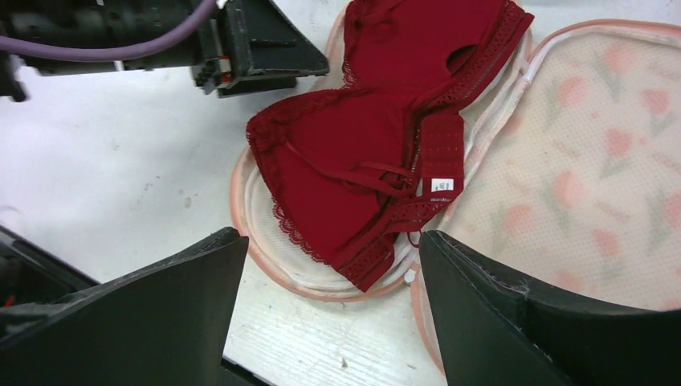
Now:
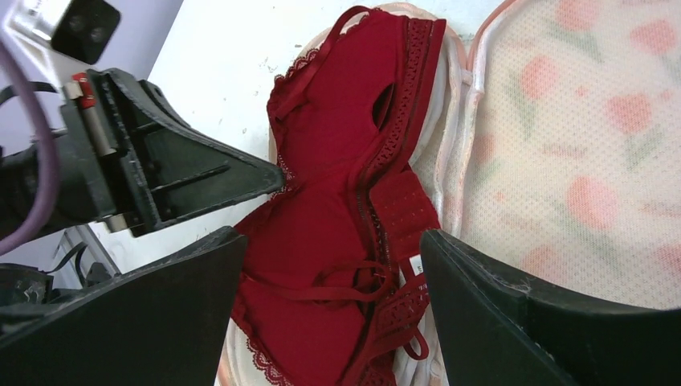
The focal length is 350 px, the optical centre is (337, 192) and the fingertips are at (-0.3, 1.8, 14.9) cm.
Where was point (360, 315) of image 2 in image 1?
[377, 205]
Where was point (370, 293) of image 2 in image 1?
[396, 189]
